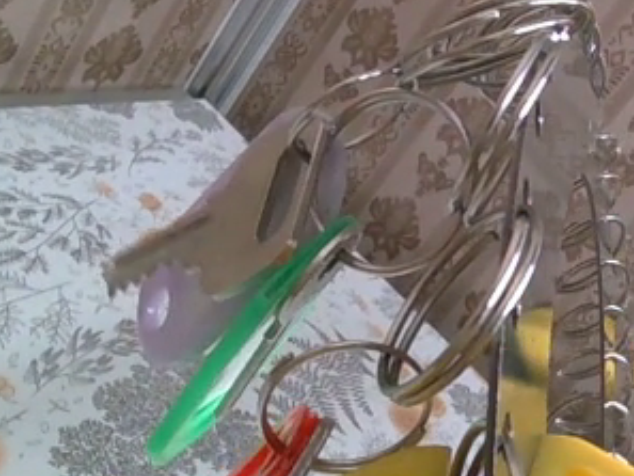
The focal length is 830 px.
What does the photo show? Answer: A close-up of several keys and metal rings, with green, red and purple parts, in front of floral-patterned surfaces.
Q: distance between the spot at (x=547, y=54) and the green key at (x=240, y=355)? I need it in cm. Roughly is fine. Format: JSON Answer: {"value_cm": 6}
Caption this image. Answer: Keys hanging on metal rings
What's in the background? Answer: There is brown patterned wallpaper and a pale surface with a grey and orange plant print.
